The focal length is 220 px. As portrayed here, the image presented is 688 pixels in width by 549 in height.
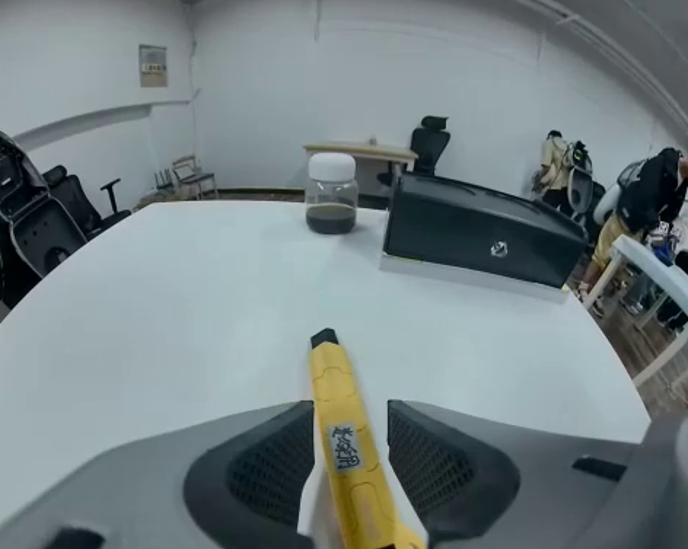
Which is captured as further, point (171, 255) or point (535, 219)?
point (171, 255)

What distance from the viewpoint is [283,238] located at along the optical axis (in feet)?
1.044

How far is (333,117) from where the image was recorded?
2447mm

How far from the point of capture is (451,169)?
252.6 cm

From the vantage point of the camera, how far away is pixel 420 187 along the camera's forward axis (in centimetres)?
25.3

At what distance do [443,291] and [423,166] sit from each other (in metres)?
2.540

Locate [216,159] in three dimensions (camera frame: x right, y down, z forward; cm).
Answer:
(-190.4, -175.6, 291.4)

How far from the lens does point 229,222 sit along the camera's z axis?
363 mm

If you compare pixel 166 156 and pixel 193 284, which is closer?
pixel 193 284

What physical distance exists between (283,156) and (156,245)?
2995mm

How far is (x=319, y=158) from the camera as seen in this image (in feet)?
0.936

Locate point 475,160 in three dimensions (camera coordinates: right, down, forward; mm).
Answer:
(1632, -1464, 2390)

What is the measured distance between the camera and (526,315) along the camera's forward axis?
0.207 meters

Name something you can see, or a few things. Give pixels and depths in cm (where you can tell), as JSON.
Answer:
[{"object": "utility knife", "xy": [341, 427]}, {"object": "flat black box", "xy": [475, 239], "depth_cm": 22.5}]

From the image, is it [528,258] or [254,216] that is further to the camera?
[254,216]

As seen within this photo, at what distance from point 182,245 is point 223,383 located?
256 millimetres

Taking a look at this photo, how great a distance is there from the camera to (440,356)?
0.544ft

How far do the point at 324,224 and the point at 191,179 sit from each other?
3125 mm
